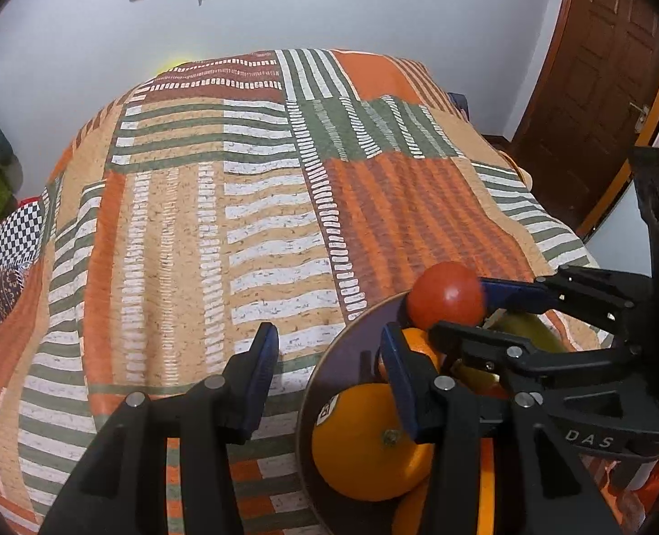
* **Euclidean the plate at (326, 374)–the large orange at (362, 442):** 5 cm
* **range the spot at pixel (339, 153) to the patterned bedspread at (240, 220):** 12 cm
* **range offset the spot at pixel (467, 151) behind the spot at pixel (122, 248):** 16 cm
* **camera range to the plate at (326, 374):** 15 cm
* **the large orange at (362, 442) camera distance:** 10 cm
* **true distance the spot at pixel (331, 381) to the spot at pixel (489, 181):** 31 cm
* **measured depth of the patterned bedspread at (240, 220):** 22 cm
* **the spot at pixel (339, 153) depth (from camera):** 26 cm
